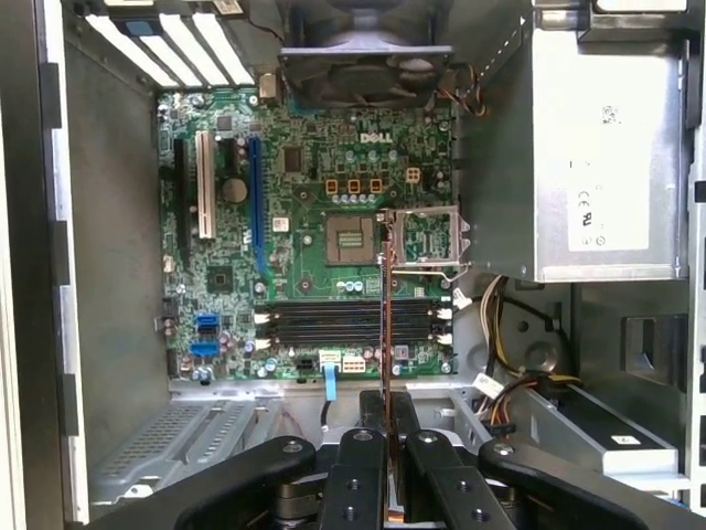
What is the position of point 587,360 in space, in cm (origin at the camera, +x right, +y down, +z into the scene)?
(19.0, 7.4, 35.1)

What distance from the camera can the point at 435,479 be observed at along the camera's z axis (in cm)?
9.0

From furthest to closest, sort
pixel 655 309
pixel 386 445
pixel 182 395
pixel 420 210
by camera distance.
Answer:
pixel 182 395 > pixel 420 210 > pixel 655 309 > pixel 386 445

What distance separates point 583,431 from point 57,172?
0.322m

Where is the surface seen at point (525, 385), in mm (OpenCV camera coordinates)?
(134, 90, 337)

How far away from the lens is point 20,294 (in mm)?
210

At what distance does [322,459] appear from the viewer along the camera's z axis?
10.9 centimetres

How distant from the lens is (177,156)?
0.358m

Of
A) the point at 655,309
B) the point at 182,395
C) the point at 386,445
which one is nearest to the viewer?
the point at 386,445

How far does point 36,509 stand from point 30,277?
11.5cm

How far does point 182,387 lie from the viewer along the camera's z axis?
37.9cm

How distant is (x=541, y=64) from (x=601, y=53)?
32mm

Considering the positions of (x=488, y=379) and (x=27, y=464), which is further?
(x=488, y=379)

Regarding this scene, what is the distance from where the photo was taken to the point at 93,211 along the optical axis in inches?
10.80

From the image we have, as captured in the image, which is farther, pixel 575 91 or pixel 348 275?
pixel 348 275

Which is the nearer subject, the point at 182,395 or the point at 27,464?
the point at 27,464

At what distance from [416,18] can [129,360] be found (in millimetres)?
290

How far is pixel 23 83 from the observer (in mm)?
204

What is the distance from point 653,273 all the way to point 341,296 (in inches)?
8.71

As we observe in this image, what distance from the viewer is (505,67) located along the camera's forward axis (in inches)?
10.11

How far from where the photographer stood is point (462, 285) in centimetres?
37.9

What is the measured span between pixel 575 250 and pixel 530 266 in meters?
0.024

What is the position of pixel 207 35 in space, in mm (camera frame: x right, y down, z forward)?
(-90, -145, 268)
